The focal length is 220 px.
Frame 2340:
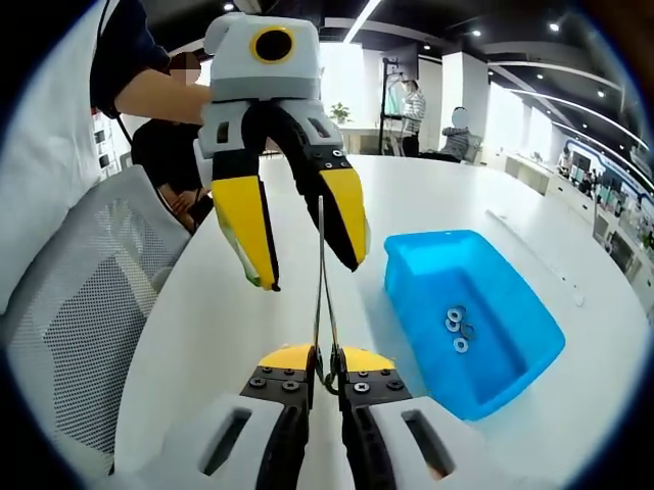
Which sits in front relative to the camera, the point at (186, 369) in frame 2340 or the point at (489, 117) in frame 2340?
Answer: the point at (186, 369) in frame 2340
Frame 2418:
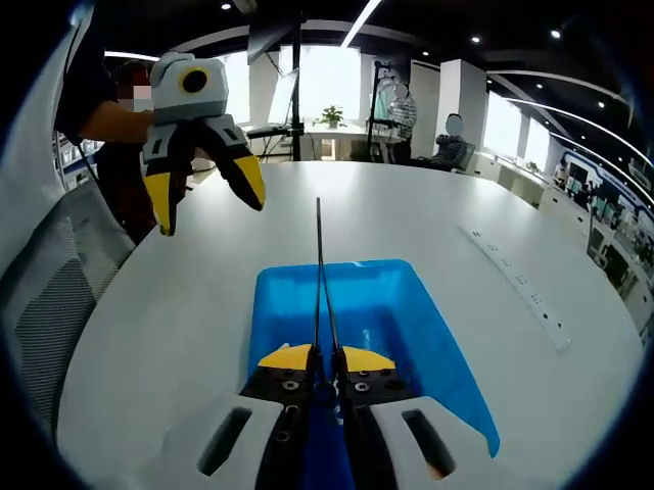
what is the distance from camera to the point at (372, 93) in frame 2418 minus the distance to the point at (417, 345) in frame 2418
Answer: approx. 1326 millimetres
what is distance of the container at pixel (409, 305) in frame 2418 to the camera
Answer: approx. 162 millimetres
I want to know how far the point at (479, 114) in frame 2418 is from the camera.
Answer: approx. 2701 millimetres
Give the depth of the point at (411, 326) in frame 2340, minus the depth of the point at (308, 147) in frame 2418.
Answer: -2304 millimetres
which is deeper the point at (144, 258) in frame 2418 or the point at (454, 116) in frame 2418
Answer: the point at (454, 116) in frame 2418
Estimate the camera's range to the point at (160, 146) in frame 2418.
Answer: approx. 123 millimetres
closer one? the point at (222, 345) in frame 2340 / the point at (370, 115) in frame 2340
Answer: the point at (222, 345) in frame 2340
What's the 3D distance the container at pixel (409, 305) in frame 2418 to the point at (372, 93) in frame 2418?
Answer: approx. 1934 millimetres
